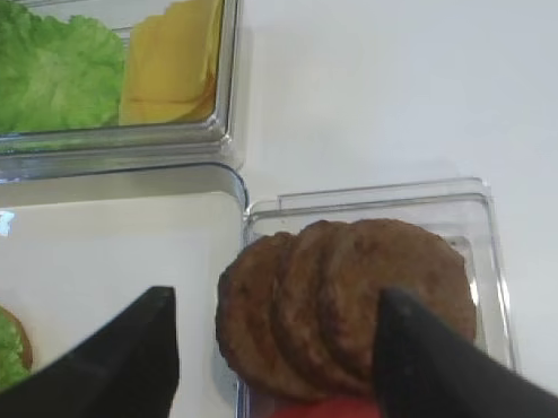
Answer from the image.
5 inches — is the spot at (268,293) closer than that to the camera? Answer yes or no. no
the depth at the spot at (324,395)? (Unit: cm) about 27.8 centimeters
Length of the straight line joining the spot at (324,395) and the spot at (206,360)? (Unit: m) about 0.086 meters
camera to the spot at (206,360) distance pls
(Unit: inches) about 13.1 inches
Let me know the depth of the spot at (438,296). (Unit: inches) about 11.5 inches
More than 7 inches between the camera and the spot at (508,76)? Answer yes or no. yes
